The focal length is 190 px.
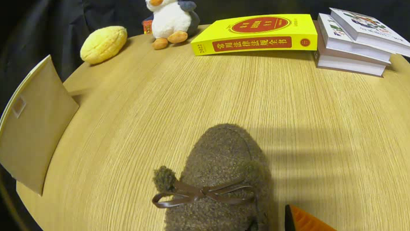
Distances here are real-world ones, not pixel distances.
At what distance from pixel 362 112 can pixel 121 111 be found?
0.416 meters

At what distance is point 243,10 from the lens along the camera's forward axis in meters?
0.583

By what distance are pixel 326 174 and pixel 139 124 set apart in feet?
0.945

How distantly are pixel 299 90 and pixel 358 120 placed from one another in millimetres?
108

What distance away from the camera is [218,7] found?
61.3cm

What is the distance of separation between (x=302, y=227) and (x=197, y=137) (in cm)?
18.9

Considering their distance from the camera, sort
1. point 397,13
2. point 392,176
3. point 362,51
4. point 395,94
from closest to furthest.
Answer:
point 392,176 → point 395,94 → point 362,51 → point 397,13

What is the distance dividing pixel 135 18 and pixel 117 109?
73.2 cm

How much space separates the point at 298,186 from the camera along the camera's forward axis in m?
0.175

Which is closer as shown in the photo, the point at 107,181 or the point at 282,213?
the point at 282,213

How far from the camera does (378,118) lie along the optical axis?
0.197m

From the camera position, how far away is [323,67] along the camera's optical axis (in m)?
0.302

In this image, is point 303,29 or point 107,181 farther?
point 303,29

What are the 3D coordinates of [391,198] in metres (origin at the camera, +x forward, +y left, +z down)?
(0.119, -0.206, 0.110)

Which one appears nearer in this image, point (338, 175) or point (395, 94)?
point (338, 175)

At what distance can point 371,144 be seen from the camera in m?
0.175

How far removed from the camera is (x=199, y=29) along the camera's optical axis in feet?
1.828

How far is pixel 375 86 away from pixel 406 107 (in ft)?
0.254

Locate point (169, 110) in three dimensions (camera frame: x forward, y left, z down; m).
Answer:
(0.311, 0.060, -0.010)

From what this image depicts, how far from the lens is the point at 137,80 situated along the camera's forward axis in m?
0.415

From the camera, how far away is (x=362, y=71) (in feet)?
0.914

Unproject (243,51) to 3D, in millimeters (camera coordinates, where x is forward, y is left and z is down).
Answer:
(391, -75, -160)

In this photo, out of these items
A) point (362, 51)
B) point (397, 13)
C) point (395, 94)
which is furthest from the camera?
point (397, 13)
